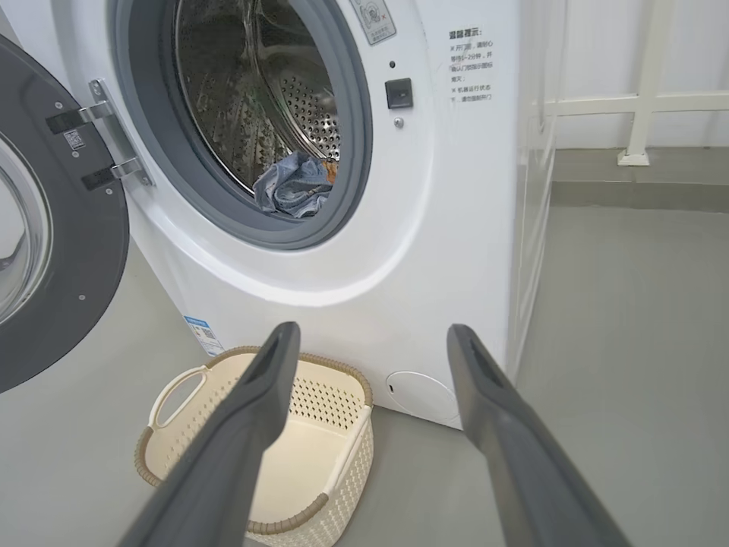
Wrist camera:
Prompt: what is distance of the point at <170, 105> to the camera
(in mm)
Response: 454

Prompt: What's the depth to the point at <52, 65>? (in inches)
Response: 16.2

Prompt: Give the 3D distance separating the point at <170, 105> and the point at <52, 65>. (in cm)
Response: 13.5

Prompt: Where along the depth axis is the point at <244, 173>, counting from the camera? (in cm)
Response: 55.2

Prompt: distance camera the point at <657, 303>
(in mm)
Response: 626

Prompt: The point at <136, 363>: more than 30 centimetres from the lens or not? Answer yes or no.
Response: yes

